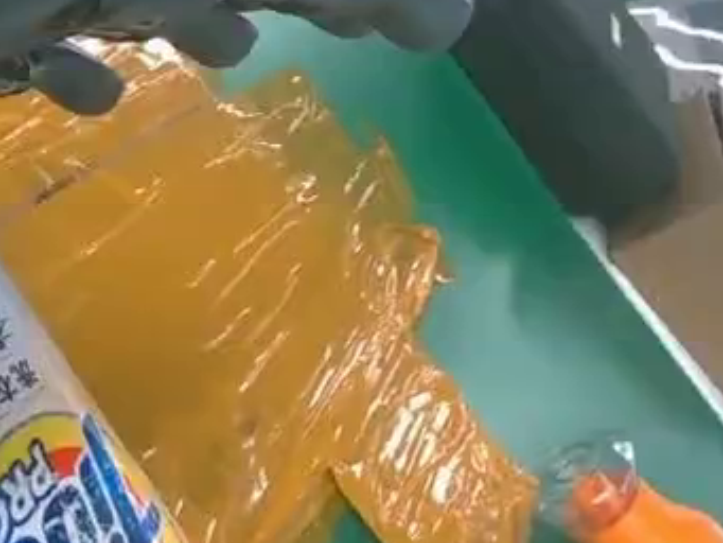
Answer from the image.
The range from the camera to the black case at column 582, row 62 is 72.3cm.
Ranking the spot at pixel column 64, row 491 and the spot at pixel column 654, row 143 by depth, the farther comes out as the spot at pixel column 654, row 143.
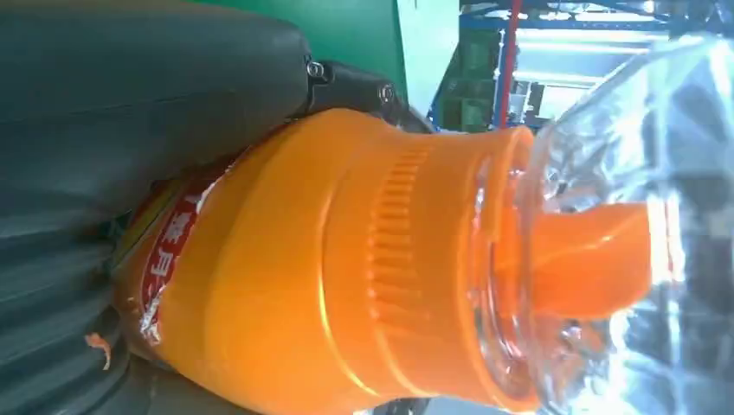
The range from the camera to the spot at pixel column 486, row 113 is 320.2cm.
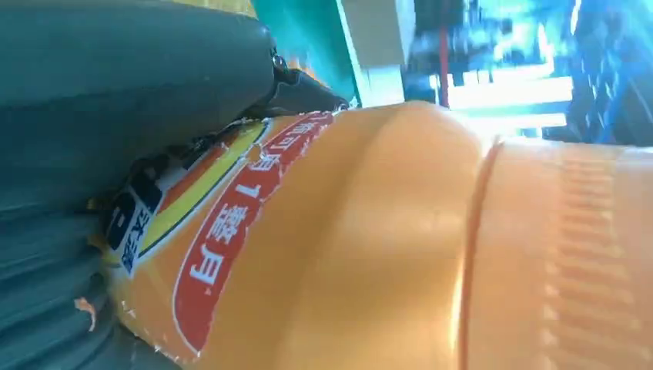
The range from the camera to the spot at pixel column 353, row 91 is 83.2cm.
